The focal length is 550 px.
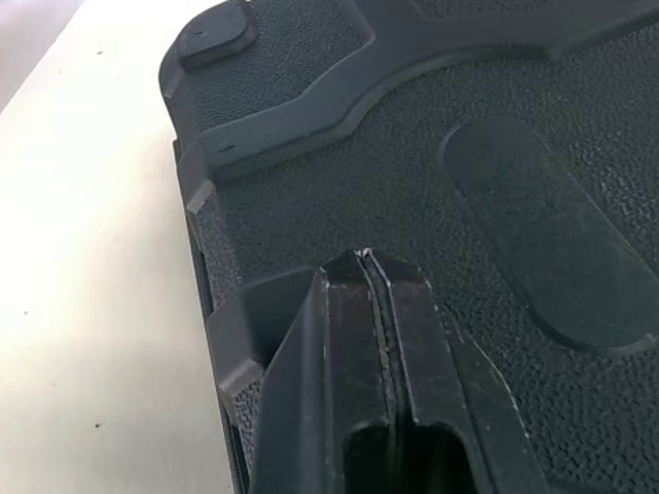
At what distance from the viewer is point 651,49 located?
0.14 metres

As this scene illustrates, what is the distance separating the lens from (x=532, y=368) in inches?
3.66

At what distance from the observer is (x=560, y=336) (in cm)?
9.5

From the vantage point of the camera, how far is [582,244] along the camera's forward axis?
0.10m

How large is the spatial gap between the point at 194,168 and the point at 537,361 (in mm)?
90

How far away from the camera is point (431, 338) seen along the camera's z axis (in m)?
0.07

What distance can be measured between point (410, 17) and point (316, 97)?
0.04 m

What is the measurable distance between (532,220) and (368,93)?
53mm

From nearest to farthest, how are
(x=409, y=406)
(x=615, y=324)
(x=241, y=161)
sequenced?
(x=409, y=406) → (x=615, y=324) → (x=241, y=161)

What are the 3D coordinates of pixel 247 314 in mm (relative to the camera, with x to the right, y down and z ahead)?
(-16, 13, 106)

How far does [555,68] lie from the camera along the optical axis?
0.440ft

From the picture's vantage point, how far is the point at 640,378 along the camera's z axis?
3.58 inches

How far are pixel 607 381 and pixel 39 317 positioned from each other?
0.524ft

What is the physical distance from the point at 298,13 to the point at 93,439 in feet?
0.44

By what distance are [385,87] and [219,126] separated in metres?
0.04

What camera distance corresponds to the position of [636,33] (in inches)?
5.42

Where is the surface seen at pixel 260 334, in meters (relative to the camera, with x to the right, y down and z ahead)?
(-0.013, 0.016, 0.102)

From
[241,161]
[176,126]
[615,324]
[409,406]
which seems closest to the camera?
[409,406]

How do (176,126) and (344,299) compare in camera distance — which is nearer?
(344,299)

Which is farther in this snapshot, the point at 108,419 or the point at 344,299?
the point at 108,419

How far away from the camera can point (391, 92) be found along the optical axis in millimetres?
140

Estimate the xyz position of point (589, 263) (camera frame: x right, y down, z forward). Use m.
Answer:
(0.048, 0.003, 0.102)

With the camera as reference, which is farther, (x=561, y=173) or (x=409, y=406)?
(x=561, y=173)
